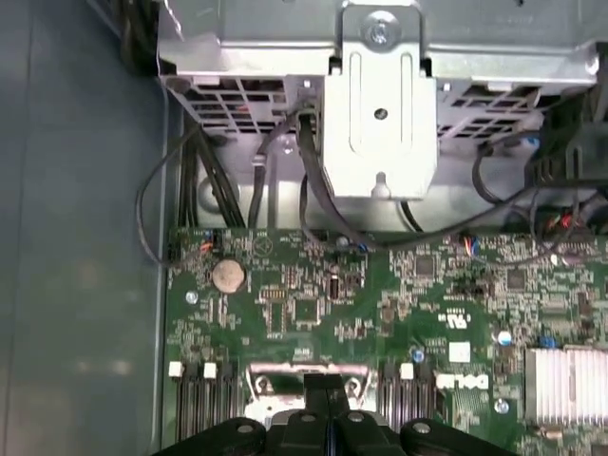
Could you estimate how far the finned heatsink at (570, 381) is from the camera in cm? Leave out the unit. 22.4
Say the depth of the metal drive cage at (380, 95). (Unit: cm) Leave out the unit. 15.9
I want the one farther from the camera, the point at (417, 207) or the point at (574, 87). point at (417, 207)
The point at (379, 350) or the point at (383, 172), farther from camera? point at (379, 350)
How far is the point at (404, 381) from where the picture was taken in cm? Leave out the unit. 22.8
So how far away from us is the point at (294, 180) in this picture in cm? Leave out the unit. 25.4
